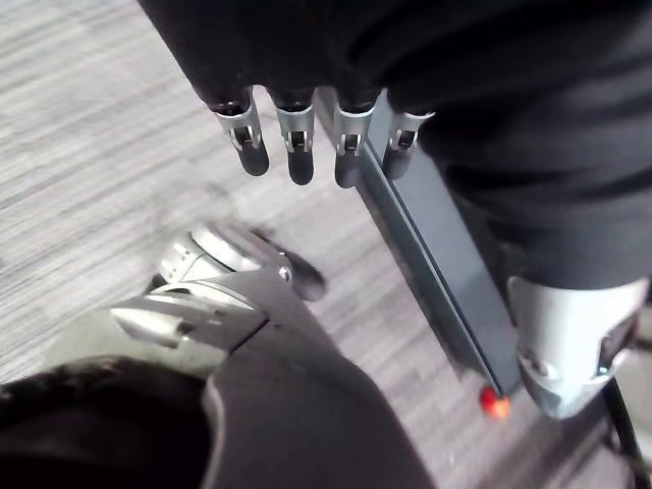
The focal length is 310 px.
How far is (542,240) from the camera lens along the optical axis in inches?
2.94

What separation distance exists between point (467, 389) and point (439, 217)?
16.23 inches

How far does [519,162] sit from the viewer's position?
2.42 inches

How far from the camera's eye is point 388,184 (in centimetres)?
49.3

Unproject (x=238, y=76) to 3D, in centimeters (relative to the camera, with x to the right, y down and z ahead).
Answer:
(-2.6, -4.8, 8.4)

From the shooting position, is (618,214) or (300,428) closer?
(618,214)

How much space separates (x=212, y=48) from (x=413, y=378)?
67.8cm

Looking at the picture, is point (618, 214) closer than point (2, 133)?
Yes

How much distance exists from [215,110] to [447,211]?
0.469 m

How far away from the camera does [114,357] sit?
12.8 centimetres

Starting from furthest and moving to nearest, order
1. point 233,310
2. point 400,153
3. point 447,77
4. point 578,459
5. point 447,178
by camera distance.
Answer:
point 578,459, point 233,310, point 400,153, point 447,178, point 447,77

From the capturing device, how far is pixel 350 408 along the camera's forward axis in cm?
12.7

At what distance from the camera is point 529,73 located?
0.049 m

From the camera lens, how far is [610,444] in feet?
2.696

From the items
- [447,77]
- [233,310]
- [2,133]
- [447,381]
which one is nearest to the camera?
[447,77]

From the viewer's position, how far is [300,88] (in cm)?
8.6

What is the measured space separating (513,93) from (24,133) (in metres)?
0.671

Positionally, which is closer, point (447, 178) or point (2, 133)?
point (447, 178)

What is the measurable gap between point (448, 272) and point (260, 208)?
1.146ft

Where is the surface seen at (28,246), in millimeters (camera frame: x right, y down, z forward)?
(-468, -11, 471)

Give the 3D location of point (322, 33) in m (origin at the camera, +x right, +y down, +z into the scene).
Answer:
(-0.003, -0.045, 0.063)

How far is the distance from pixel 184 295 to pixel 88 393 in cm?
9.2

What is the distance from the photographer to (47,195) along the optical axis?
47.8cm
